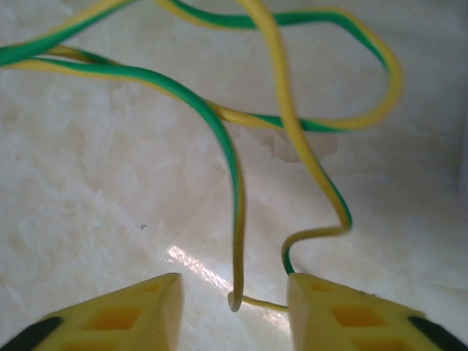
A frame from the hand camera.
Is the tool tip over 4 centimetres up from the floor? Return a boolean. True.
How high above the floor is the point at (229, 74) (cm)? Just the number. 0.0
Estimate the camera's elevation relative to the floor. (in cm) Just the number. 17.8
